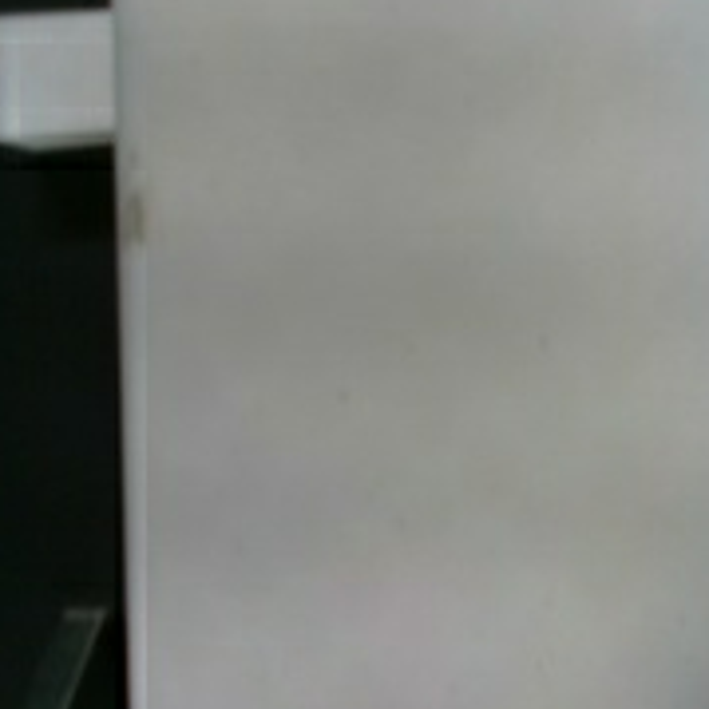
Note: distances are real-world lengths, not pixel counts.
> Next, the distance between the point at (73, 283) and the point at (69, 33). No need to be exact.
Estimated: 55 millimetres.
> Need the farther of the point at (73, 330) and the point at (69, 33) from the camera.
I think the point at (73, 330).
> Tell me the distance between the point at (1, 164) and the point at (73, 330). No need to be exact.
That's roughly 39 millimetres.
> how far the point at (5, 247) from the point at (53, 568)
No need to be exact.
Just about 66 millimetres.
> How far does the point at (1, 164) lie from the point of view of this shot? No need to be exact.
220 millimetres from the camera.
> Can you tell how far the point at (53, 568) is from the camera? No need to be exact.
It's roughly 231 millimetres from the lens.
